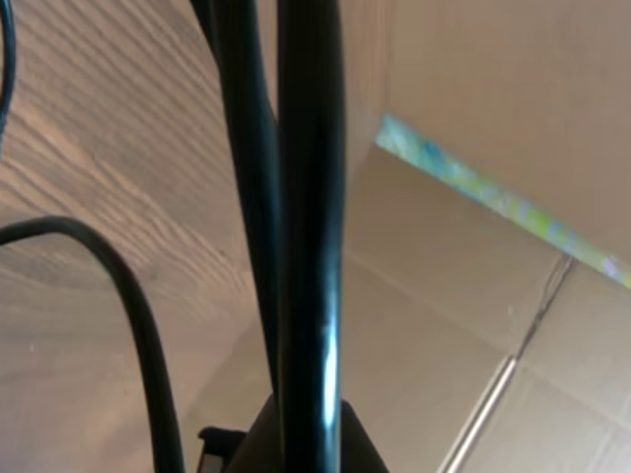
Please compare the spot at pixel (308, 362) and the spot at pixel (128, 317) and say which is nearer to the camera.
The spot at pixel (308, 362)

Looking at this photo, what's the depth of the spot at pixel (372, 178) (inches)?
42.3 inches

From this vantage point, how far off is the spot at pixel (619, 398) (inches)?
37.5 inches

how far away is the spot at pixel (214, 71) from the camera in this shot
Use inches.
16.2 inches

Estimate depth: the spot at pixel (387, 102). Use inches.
38.4 inches

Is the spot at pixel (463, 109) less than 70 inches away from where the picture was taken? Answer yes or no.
Yes

